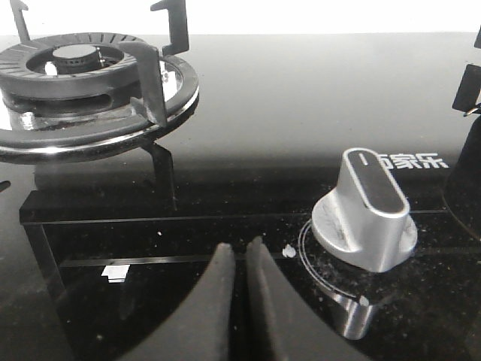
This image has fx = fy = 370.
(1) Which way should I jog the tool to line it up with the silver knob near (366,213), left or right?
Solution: right
